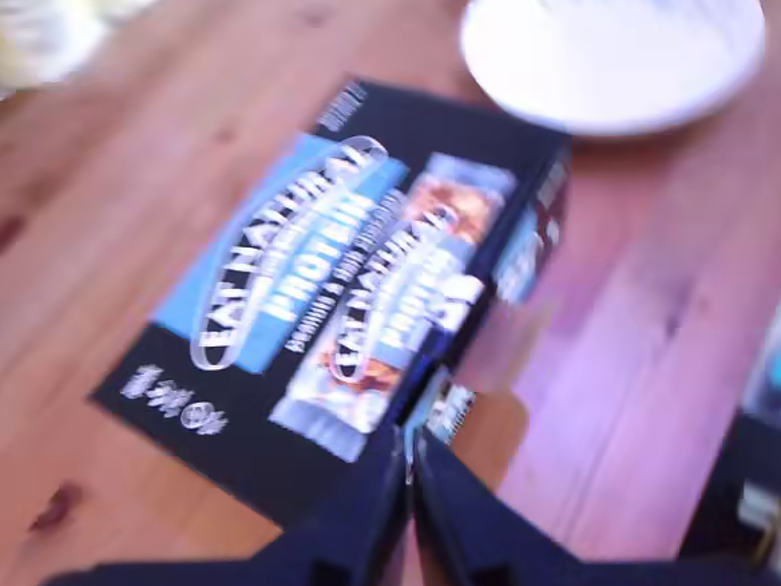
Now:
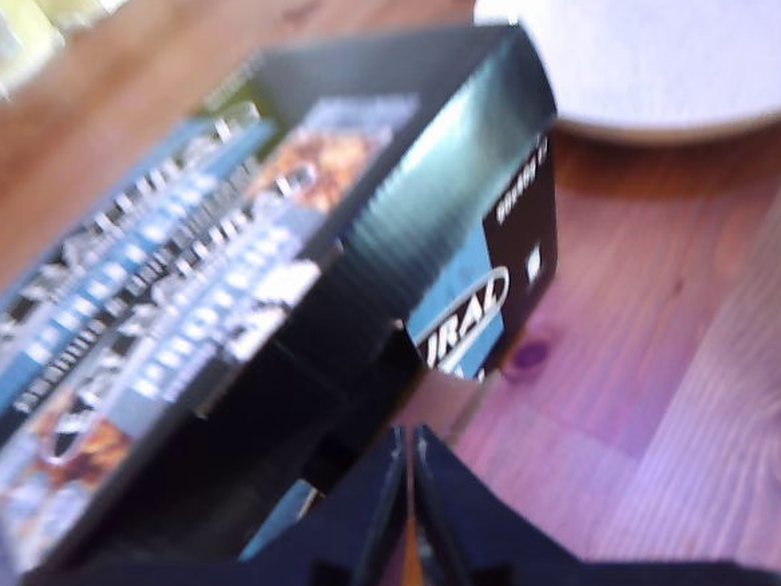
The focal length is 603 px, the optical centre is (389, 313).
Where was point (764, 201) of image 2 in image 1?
[661, 175]
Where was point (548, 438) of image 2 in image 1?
[520, 330]
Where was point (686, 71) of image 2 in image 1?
[614, 80]
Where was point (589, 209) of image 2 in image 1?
hidden
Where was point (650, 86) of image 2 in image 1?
[589, 90]
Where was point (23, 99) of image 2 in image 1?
[76, 80]
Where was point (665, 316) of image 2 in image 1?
[594, 252]
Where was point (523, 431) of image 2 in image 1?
[503, 327]
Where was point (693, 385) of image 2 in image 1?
[610, 295]
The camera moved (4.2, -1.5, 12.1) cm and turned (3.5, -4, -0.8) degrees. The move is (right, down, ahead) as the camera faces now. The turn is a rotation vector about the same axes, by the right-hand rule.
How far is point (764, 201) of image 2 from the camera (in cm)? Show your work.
Same point in image 1: (661, 175)
Lens distortion: small
With the camera's turn undone = (661, 175) rotated by (-3.5, 4, 0.8) degrees = (711, 213)
Shift in x = 711 - 764 = -53 px
Pixels from centre = 711 - 389 = 322 px
Depth = (focal length * move right - pixels from centre * move ahead) / shift = (603 * 4.2 - 322 * 12.1) / (-53) = (2532.6 - 3896.2) / (-53) = -1363.6 / (-53) = 25.7 cm
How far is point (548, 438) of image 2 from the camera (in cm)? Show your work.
Same point in image 1: (520, 330)
Lens distortion: small
With the camera's turn undone = (520, 330) rotated by (-3.5, 4, 0.8) degrees = (565, 370)
Shift in y = 370 - 438 = -68 px
Pixels from centre = 370 - 313 = 57 px
Depth = (focal length * move down - pixels from centre * move ahead) / shift = (603 * (-1.5) - 57 * 12.1) / (-68) = (-904.5 - 689.7) / (-68) = -1594.2 / (-68) = 23.4 cm
